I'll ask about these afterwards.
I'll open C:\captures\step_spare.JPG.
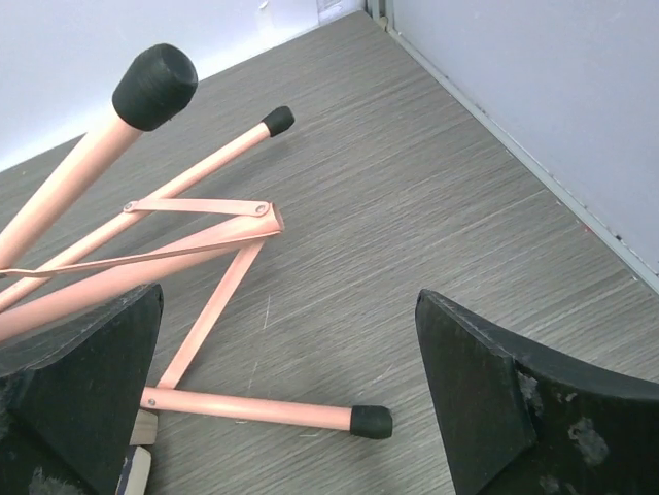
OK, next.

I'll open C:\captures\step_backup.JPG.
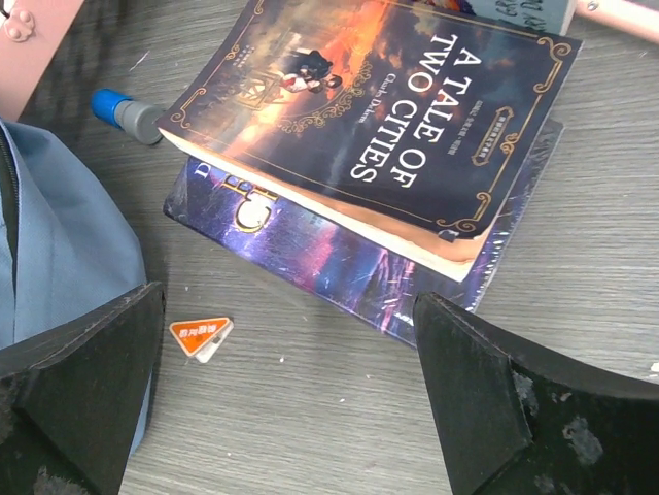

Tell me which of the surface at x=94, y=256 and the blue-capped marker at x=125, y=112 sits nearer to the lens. surface at x=94, y=256
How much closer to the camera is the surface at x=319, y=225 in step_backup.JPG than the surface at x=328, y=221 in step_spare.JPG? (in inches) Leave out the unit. 3.8
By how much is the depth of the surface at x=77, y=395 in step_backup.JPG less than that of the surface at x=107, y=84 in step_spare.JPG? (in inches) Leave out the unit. 16.0
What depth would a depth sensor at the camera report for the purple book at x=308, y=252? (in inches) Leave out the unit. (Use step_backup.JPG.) 10.9
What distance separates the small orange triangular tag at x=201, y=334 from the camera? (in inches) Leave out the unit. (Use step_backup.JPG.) 12.9
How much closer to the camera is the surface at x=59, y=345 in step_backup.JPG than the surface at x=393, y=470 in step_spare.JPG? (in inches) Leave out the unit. 7.2
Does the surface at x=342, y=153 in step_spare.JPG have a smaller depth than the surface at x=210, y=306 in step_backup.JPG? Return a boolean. false
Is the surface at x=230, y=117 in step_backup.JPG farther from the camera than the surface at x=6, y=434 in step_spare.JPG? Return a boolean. true
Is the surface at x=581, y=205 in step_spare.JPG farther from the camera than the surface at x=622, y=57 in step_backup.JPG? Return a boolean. true
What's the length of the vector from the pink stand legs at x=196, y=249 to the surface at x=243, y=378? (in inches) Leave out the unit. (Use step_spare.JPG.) 4.5
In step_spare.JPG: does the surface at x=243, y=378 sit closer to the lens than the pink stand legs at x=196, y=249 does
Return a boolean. false
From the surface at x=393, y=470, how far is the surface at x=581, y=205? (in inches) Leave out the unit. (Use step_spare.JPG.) 9.6
